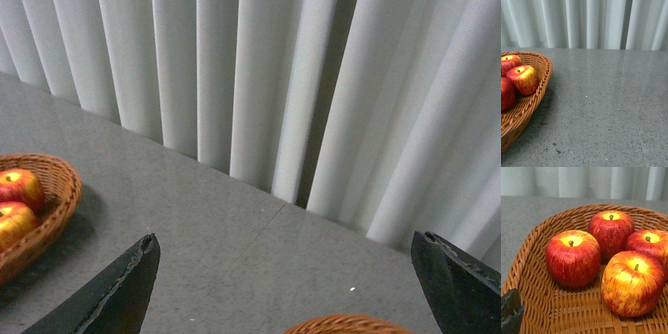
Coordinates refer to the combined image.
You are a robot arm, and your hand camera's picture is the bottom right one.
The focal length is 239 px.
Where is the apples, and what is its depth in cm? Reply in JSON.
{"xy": [633, 282], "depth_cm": 24.2}
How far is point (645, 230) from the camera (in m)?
0.326
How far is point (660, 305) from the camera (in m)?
0.291
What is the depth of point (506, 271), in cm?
36.3
